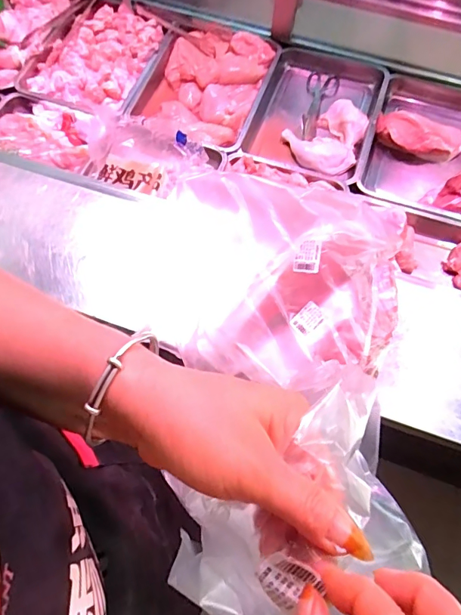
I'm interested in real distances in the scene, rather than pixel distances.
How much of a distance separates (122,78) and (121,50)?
98mm

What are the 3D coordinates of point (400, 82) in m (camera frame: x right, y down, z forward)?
(0.425, -0.563, 1.081)

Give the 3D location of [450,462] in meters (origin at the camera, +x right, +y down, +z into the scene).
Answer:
(0.523, 0.369, 1.025)

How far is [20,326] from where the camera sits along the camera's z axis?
0.821 feet

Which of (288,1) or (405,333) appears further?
(288,1)

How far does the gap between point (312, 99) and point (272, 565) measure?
1147 mm

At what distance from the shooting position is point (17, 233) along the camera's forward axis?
60.8cm

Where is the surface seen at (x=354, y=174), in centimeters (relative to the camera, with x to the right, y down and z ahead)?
(27.8, -29.8, 97.0)

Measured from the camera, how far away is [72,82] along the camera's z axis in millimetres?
1049

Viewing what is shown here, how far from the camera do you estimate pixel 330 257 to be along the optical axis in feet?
1.653

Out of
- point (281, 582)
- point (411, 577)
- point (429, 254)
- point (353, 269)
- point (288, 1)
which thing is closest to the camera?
point (411, 577)

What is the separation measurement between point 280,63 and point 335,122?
0.727ft

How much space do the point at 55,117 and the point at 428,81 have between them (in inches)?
36.02

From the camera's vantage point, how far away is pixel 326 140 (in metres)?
1.034

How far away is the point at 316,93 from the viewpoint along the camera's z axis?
110.6 cm

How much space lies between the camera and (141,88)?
105.9 centimetres

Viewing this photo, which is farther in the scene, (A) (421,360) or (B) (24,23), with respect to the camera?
(B) (24,23)

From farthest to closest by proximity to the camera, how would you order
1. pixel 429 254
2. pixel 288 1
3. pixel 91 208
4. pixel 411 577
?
pixel 288 1 > pixel 429 254 > pixel 91 208 > pixel 411 577

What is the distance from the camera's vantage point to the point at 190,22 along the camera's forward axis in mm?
1118

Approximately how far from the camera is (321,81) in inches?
43.71

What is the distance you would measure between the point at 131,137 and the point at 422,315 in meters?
0.645

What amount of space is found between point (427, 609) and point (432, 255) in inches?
34.04

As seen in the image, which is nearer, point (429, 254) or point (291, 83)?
point (429, 254)
